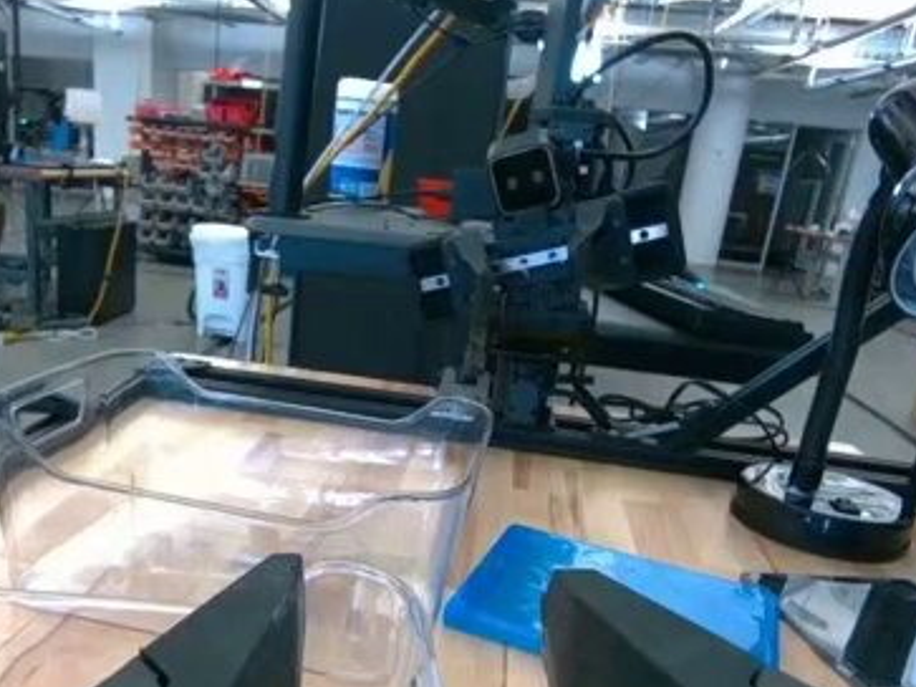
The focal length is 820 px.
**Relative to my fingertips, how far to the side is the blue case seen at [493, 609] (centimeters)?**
7 cm to the right

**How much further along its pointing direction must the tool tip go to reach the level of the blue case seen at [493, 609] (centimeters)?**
Around 31 cm

